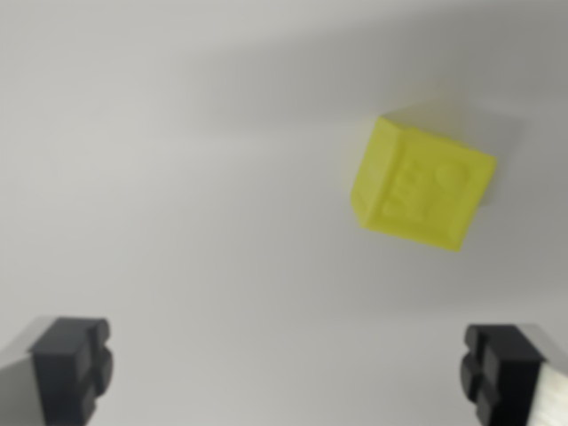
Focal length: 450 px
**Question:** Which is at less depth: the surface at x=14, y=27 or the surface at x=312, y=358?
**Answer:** surface at x=14, y=27

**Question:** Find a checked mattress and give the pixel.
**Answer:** no checked mattress visible

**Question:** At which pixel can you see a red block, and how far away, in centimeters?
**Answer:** not found

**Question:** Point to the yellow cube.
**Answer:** x=422, y=185

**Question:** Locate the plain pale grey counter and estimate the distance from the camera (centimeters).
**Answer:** x=177, y=178, 28.2 centimeters

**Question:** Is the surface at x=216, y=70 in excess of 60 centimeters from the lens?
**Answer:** nope

